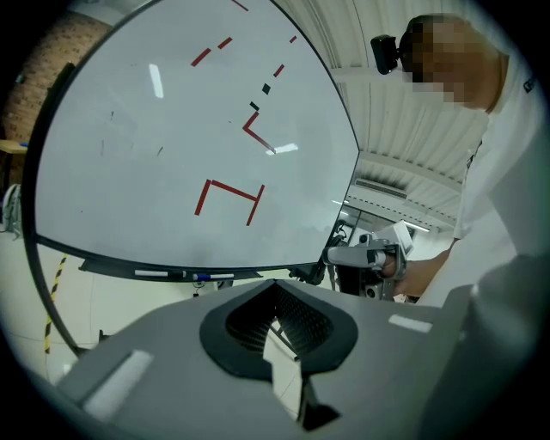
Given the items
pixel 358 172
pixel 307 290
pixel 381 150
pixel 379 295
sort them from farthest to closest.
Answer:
pixel 358 172 > pixel 381 150 > pixel 379 295 > pixel 307 290

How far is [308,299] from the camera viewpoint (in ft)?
0.241

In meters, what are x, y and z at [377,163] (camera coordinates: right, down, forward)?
(2.108, -1.118, 2.161)

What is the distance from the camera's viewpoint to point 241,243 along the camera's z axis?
14.25 inches

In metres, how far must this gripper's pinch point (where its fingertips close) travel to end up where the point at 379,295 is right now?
0.186

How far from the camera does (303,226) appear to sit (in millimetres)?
570

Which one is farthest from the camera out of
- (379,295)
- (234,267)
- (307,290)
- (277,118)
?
(234,267)

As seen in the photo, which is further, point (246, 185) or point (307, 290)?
point (246, 185)

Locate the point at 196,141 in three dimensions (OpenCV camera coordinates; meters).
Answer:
(-0.154, -0.148, 0.206)

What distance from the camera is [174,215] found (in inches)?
8.71

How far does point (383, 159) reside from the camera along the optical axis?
6.626 ft

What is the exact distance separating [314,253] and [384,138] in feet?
7.872

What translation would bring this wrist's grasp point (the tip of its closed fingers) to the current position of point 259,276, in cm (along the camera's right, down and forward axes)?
(-6.1, 14.2, 29.5)

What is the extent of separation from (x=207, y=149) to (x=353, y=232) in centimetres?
500.8

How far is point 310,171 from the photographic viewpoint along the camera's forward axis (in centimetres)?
47.9

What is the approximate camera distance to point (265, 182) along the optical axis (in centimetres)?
35.4

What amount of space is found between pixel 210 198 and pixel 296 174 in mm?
286

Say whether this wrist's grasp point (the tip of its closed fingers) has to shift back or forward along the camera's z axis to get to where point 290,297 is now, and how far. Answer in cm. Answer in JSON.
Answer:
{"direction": "back", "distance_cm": 2.5}

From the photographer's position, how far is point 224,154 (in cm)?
25.4

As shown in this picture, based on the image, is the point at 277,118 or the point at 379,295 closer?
the point at 379,295

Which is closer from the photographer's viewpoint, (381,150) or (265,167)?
(265,167)

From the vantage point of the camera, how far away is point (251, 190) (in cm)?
33.1

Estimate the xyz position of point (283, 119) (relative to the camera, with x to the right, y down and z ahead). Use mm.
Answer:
(21, -280, 319)

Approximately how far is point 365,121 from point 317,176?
2073 mm

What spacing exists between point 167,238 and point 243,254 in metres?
0.218

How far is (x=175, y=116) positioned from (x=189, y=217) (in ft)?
0.662

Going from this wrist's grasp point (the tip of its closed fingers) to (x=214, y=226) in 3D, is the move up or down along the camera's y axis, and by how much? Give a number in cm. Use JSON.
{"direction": "up", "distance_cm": 3.2}
